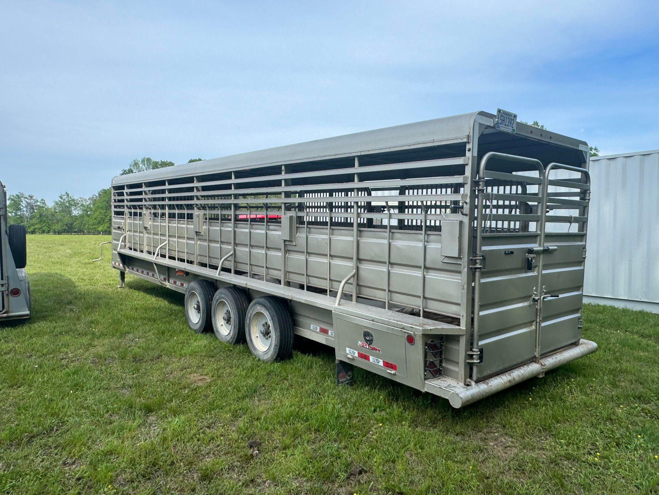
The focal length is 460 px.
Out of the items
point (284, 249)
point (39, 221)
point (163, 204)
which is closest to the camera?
point (284, 249)

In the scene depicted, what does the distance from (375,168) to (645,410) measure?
3.31 m

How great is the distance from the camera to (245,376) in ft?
16.0

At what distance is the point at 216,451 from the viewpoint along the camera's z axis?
11.6 ft

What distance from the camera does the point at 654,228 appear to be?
831cm

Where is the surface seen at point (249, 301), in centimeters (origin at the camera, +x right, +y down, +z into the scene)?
(-104, 70, 595)

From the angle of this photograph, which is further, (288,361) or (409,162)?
(288,361)

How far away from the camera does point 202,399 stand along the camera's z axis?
439cm

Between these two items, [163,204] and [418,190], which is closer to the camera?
[418,190]

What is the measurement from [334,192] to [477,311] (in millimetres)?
2404

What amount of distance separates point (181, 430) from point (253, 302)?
1.94 meters

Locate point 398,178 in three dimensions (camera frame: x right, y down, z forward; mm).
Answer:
(903, -903, 6016)

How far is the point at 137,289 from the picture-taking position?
10469 millimetres

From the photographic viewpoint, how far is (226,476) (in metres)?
3.23

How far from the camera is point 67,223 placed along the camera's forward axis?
77312 mm

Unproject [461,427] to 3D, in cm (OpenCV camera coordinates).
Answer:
(110, 150, 380)

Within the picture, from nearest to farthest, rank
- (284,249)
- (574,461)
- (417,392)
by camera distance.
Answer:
(574,461), (417,392), (284,249)

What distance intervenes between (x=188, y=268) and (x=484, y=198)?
4.86 meters

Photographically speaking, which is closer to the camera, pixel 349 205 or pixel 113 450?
pixel 113 450

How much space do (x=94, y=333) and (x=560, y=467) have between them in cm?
606

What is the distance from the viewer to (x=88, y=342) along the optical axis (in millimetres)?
6180

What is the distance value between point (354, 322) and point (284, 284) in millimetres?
1454

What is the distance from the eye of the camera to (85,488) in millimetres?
3133
